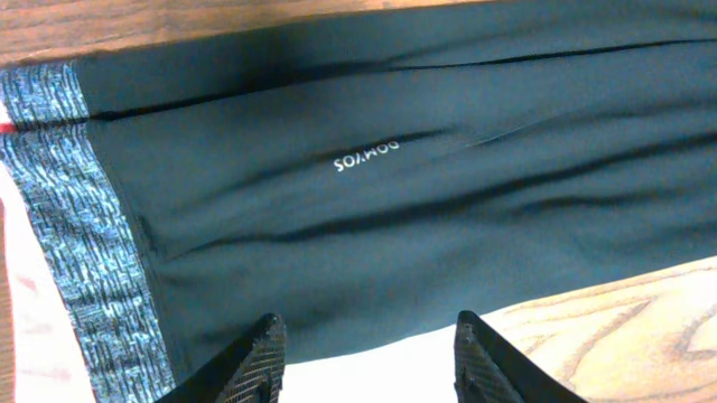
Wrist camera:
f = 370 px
[request] Q: lateral offset of the black fabric seen at [527, 190] from the end effector's fingertips.
[reply] Right by 11.0 cm.
[request] Would moving the gripper 20 cm in its pointing direction leave it still before the black fabric seen at [527, 190]?
[reply] Nope.
